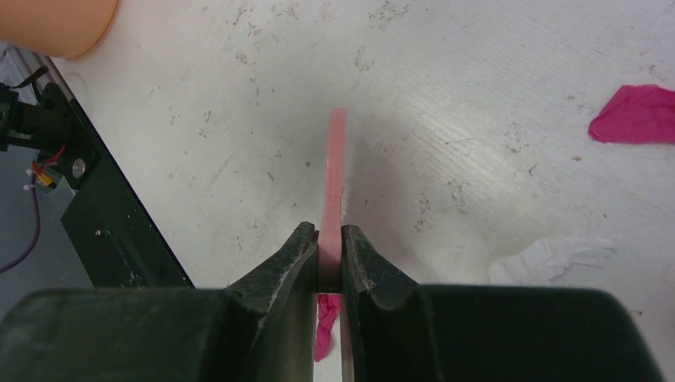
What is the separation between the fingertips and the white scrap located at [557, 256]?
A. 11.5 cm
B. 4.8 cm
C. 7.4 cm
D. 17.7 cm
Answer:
D.
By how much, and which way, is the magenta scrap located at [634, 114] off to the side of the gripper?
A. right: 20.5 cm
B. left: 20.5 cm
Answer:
A.
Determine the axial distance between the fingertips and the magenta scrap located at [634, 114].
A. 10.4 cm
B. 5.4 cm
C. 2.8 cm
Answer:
A.
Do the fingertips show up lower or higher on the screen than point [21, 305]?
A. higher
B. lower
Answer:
A.
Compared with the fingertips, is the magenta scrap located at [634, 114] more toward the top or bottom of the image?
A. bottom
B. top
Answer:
B.
